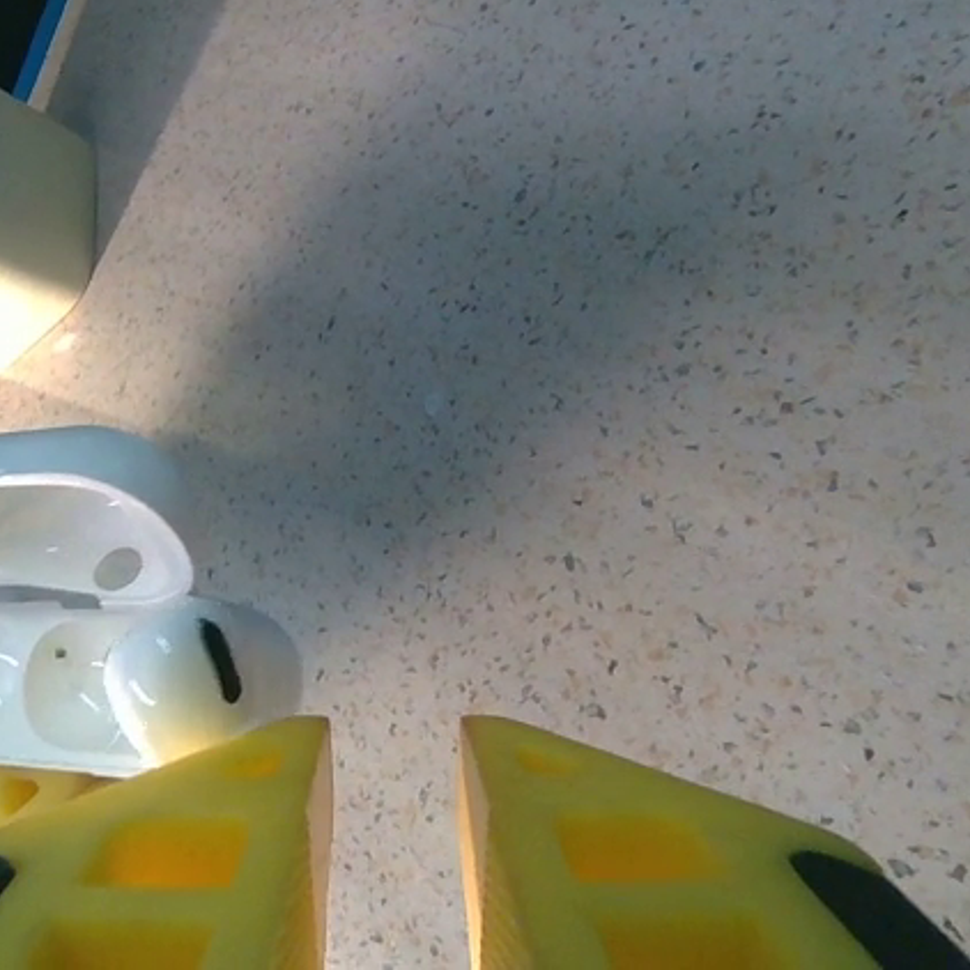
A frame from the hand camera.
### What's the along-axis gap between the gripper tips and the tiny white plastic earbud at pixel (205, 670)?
8mm

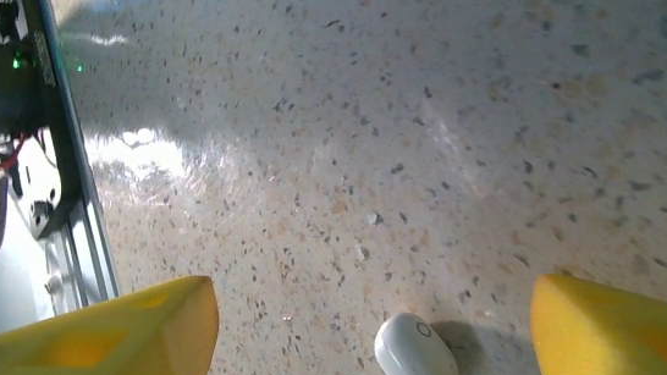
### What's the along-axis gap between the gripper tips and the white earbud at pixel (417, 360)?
9mm

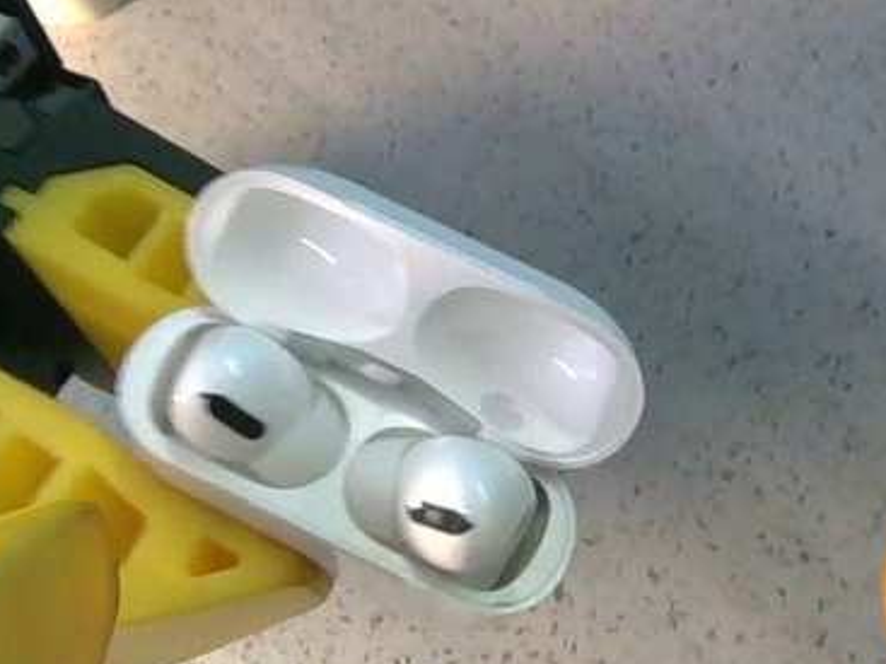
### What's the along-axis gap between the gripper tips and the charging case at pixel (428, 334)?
29mm

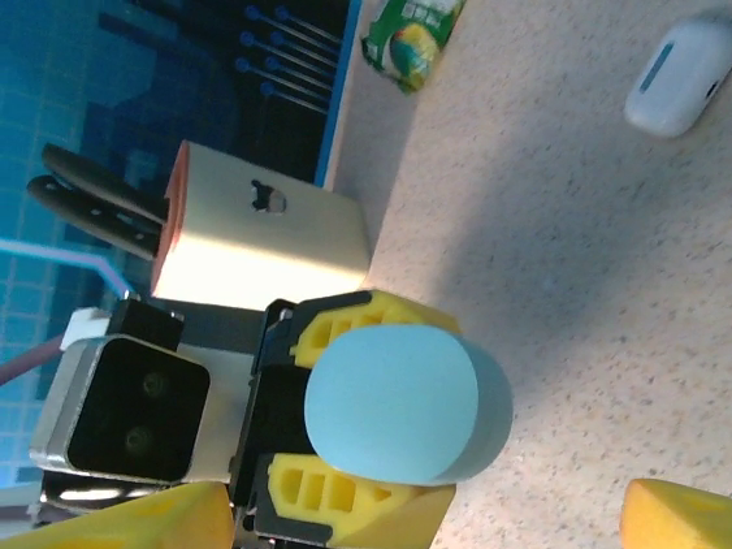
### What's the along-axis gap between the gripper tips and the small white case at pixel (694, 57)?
230mm

